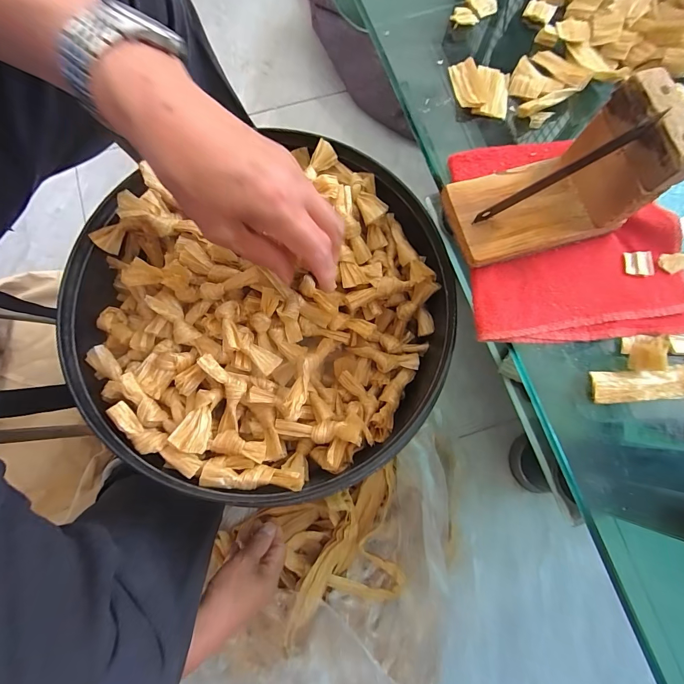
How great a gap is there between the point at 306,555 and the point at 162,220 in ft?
1.683

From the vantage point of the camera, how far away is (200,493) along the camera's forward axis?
27.7cm

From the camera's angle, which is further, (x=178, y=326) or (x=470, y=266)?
(x=178, y=326)

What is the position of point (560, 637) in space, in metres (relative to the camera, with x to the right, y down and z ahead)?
(0.354, 0.478, 0.564)

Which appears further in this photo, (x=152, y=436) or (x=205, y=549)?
(x=205, y=549)

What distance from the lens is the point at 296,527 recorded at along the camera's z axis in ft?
1.771

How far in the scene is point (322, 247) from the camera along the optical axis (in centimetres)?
23.5

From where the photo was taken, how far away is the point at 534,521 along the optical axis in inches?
23.38

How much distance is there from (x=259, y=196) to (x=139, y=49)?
96mm

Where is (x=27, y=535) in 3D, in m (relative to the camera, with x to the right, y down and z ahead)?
(-0.215, 0.132, 0.237)

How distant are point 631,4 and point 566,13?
0.047 meters

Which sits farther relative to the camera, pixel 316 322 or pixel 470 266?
pixel 316 322

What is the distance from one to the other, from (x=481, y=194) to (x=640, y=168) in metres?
0.085

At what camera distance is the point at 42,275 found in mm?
678

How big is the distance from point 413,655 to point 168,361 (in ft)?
1.818

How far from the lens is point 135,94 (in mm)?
185

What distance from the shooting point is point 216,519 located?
1.439ft

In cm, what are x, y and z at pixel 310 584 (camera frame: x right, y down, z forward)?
(-4.6, 34.8, 49.9)

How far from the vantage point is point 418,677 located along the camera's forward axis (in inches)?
19.82

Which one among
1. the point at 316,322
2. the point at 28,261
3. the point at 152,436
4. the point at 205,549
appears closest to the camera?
the point at 152,436

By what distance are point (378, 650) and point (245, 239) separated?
594 millimetres

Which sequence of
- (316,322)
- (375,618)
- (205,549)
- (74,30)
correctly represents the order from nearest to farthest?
(74,30), (316,322), (205,549), (375,618)

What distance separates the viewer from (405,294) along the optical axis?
1.103ft
